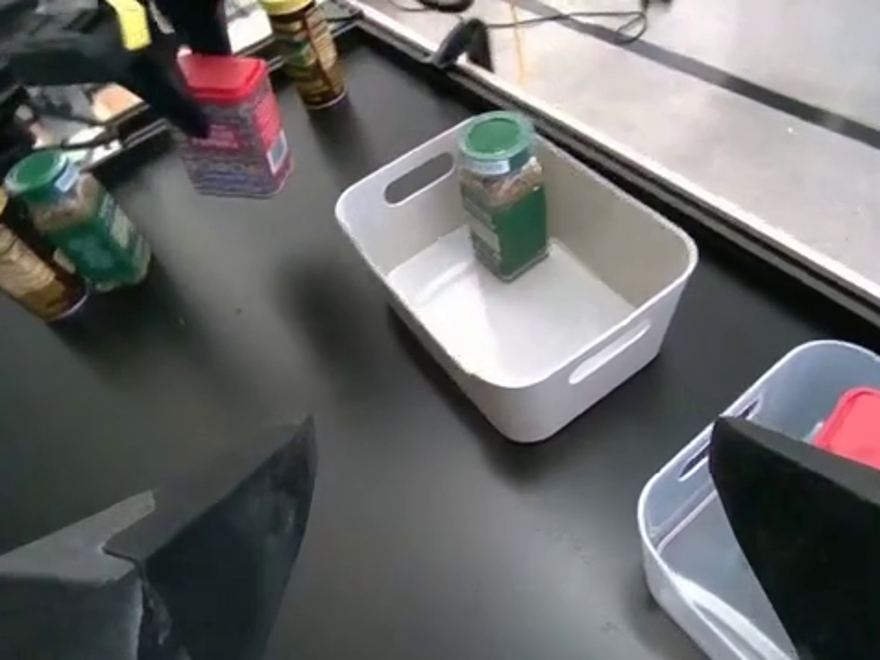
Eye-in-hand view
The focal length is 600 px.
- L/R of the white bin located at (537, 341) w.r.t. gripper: right
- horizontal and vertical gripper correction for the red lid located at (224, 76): left: 16 cm; up: 8 cm
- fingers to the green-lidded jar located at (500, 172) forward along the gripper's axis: 27 cm
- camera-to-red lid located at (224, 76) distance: 38 cm
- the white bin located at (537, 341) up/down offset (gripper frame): down: 8 cm
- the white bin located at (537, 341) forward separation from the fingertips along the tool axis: 27 cm
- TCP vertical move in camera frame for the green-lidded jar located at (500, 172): up
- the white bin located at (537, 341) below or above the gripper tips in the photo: above
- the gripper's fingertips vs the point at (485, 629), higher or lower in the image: higher
